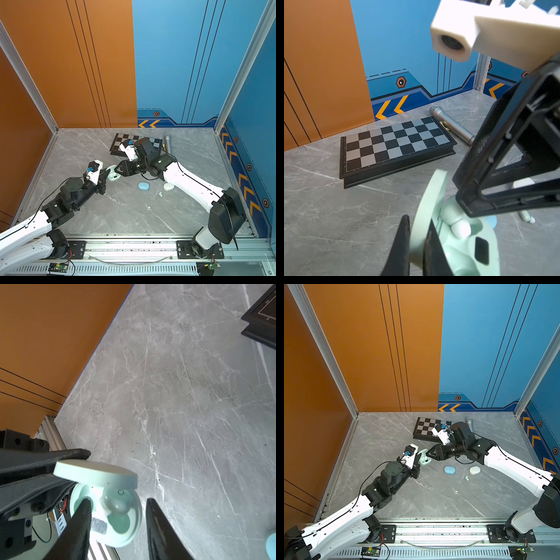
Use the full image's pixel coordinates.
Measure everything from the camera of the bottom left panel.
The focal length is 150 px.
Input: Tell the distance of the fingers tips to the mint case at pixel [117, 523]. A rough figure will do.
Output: 2 cm
